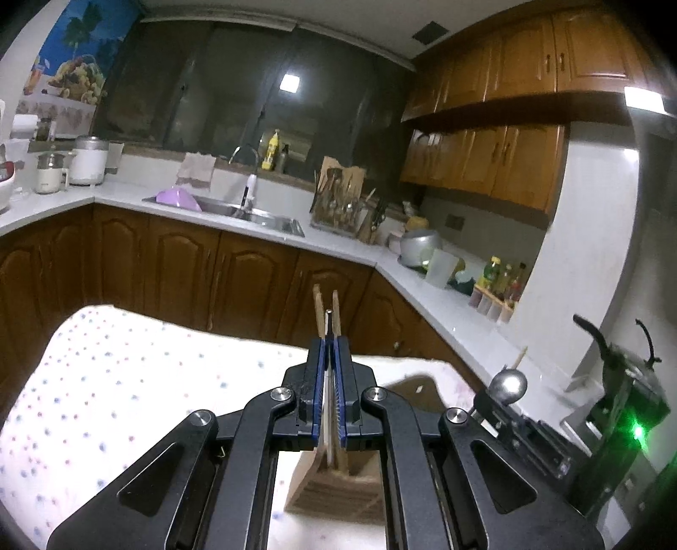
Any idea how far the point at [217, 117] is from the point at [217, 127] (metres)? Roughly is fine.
~0.08 metres

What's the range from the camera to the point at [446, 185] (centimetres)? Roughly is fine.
~120 centimetres

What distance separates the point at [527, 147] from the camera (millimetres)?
~699 millimetres

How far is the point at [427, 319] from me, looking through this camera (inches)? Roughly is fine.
~30 inches

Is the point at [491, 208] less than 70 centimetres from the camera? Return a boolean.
false

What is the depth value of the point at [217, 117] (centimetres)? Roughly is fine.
~142 centimetres

